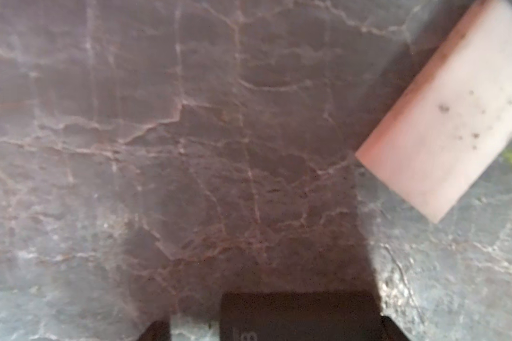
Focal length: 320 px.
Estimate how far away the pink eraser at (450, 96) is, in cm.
7.1
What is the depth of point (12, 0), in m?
0.075
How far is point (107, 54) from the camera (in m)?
0.078
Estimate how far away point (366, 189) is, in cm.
8.7
